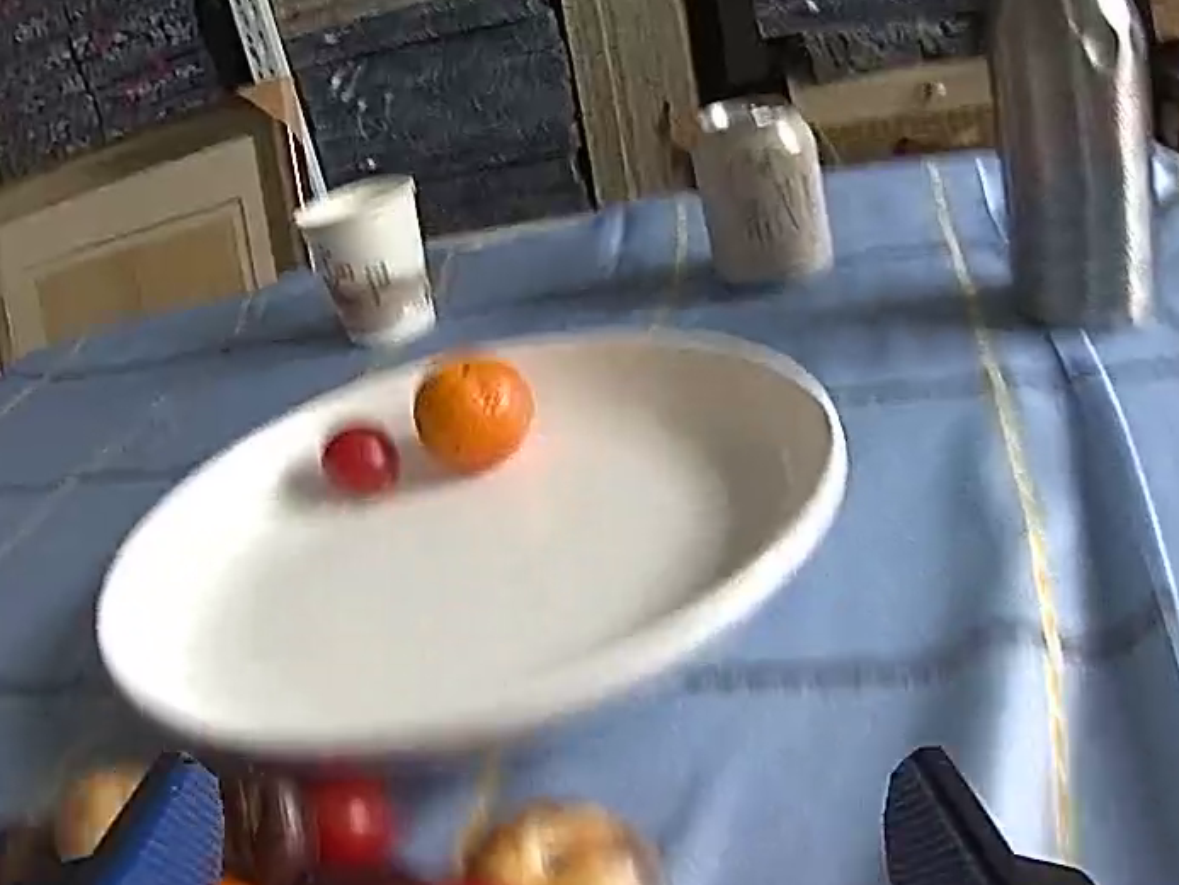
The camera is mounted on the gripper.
Question: Would a left-to-right scan of this photo reach the orange at (472, 412) before the tall silver bottle at (1072, 97)?
Answer: yes

Question: Suppose someone pokes the paper cup so it slides left in the picture; does it go toward the centre or away from the centre of the frame?
Answer: away from the centre

Question: Suppose someone insists the tall silver bottle at (1072, 97) is not closer to the camera than the paper cup. Are they right or wrong?
Answer: wrong

Question: To grab the orange at (472, 412) from the side while staying clear of the tall silver bottle at (1072, 97), approach from its left or right side, camera's view?
Answer: left

Question: Suppose the picture is rotated 270 degrees counterclockwise. Is the paper cup then in the top or bottom half?
Answer: top

